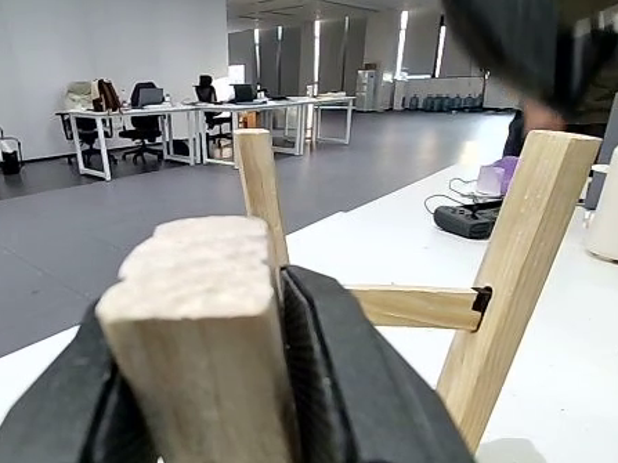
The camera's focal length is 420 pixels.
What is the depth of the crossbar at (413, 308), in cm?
22.1
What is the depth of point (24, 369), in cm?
40.7
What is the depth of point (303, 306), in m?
0.074
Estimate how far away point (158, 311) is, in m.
0.060
